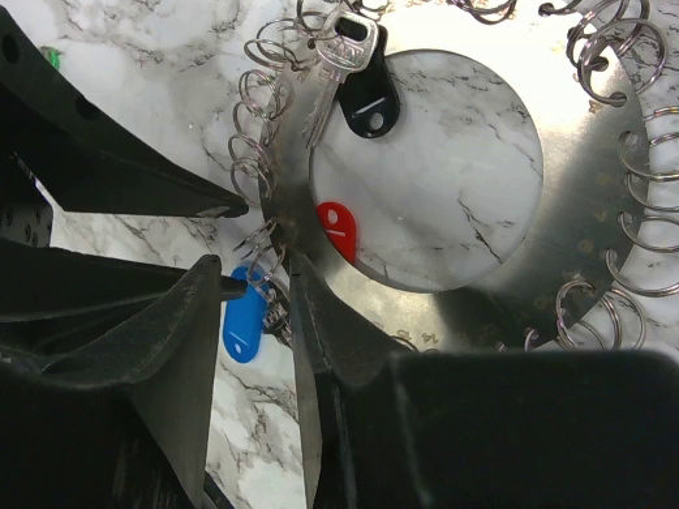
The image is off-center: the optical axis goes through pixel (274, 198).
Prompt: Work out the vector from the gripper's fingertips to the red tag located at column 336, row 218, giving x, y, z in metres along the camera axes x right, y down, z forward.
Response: 0.031, -0.012, 0.058

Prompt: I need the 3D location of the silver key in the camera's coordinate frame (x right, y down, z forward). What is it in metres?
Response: 0.027, -0.055, 0.197

